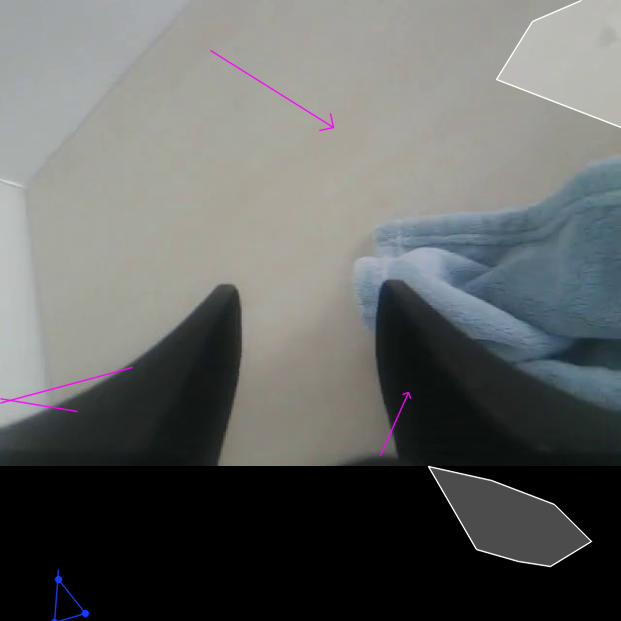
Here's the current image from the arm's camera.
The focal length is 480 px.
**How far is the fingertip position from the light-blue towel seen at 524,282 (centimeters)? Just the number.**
18.2

